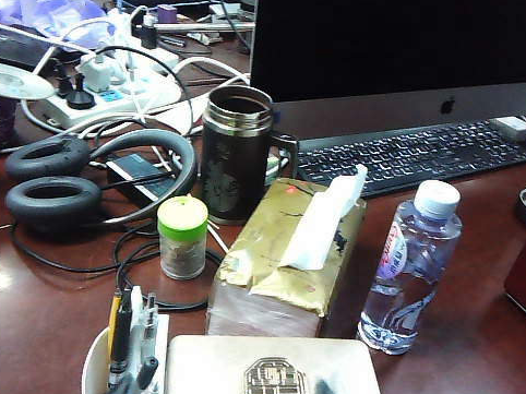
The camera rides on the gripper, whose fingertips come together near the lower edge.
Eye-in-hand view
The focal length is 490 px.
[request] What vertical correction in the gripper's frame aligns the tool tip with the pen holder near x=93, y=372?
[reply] Down by 18.9 centimetres.
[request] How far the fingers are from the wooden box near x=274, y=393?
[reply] 25.6 centimetres.
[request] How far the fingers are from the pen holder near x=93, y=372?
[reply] 26.7 centimetres.
